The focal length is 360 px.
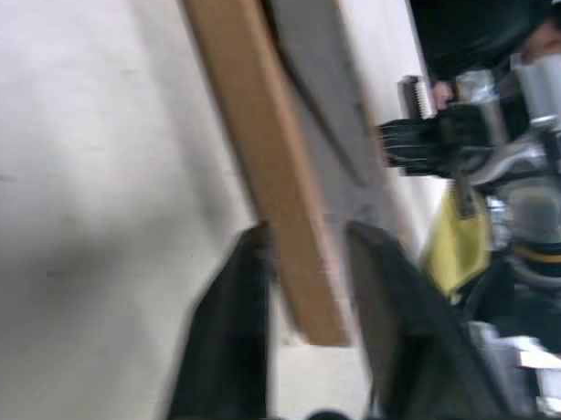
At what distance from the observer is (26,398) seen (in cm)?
7.7

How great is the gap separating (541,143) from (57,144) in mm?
274

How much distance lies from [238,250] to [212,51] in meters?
0.091

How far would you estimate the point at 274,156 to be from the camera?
14.4 centimetres

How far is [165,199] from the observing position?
4.60 inches

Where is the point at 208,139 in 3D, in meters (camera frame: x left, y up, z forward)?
(0.028, 0.027, 0.140)

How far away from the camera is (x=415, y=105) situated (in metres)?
0.285

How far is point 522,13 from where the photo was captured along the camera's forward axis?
908 millimetres

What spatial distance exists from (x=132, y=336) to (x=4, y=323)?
0.031 m

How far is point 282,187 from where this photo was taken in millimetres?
147

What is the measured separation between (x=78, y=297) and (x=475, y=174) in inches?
10.56

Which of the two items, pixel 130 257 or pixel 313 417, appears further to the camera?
pixel 130 257

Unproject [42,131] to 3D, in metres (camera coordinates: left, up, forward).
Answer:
(0.060, 0.020, 0.090)

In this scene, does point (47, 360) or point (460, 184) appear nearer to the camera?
point (47, 360)

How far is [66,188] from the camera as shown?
0.092 meters

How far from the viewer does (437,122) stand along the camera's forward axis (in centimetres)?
27.1

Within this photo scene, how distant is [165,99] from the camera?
126mm

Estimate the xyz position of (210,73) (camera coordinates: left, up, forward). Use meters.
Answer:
(0.028, 0.054, 0.144)

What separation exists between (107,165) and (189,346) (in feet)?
0.207

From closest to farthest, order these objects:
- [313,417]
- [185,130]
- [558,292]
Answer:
[313,417] < [185,130] < [558,292]

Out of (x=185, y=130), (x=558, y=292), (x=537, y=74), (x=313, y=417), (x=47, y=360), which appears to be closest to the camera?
(x=313, y=417)

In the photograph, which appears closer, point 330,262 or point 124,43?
point 124,43

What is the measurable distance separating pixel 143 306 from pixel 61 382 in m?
0.027
